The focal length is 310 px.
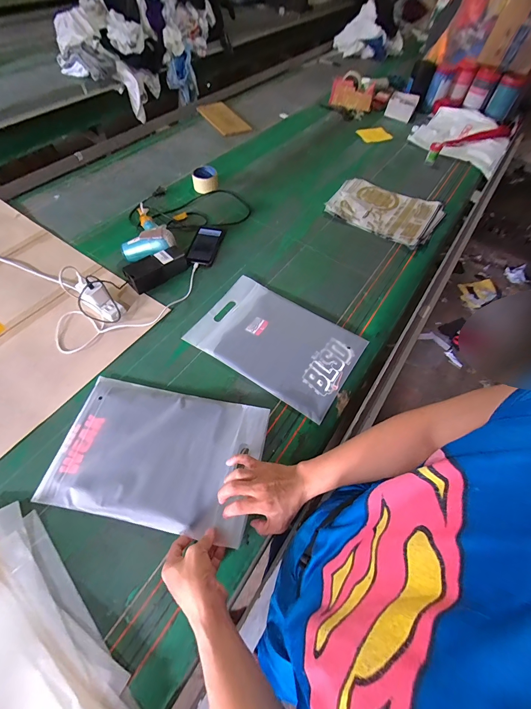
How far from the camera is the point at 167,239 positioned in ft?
2.656

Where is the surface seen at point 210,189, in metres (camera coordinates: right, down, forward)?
(-0.186, -0.558, 1.038)

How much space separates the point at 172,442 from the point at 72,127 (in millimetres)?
1770

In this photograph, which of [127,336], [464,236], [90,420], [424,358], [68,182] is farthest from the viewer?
[424,358]

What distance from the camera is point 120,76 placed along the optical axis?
4.897 feet

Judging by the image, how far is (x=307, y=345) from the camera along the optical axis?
711 millimetres

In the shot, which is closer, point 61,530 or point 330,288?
point 61,530

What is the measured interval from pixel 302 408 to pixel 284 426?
5.2cm

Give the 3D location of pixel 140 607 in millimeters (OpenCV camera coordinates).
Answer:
(-190, 383, 464)

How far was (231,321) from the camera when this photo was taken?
2.429 feet

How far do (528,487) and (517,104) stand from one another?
1993 mm

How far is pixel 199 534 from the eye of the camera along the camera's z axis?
1.634 ft

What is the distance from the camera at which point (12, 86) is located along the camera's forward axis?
1517mm

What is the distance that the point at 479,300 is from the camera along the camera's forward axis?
193.2cm

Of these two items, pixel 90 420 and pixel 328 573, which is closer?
pixel 328 573

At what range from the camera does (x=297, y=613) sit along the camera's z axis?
0.358 metres

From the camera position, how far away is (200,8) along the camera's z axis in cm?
160.7

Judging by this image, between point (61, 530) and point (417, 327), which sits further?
point (417, 327)

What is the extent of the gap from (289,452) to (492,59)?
1892mm

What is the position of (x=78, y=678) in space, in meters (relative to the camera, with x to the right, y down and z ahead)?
(-0.248, 0.428, 0.405)

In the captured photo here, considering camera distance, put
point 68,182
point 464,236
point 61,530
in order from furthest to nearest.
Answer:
point 68,182 → point 464,236 → point 61,530

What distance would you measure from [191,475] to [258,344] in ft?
1.034

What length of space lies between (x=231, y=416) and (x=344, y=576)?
1.077 feet
